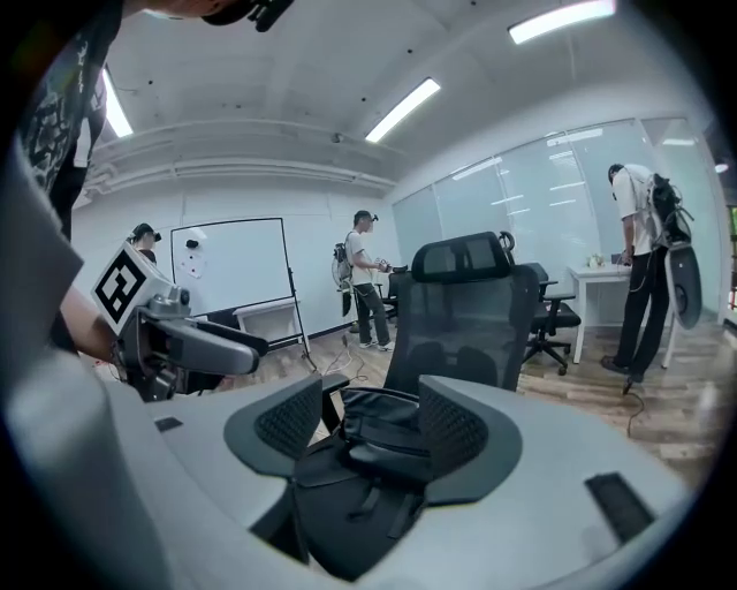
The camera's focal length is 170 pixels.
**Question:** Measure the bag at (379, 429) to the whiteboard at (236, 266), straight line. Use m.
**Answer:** 1.89 meters

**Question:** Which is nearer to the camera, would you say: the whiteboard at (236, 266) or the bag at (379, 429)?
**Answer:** The bag

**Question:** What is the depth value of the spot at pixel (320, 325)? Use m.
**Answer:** 2.92 meters

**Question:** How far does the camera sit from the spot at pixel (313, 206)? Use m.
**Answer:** 2.90 meters

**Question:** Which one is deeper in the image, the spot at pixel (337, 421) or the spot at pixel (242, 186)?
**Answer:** The spot at pixel (242, 186)

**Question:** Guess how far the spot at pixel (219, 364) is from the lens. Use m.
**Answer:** 0.12 meters

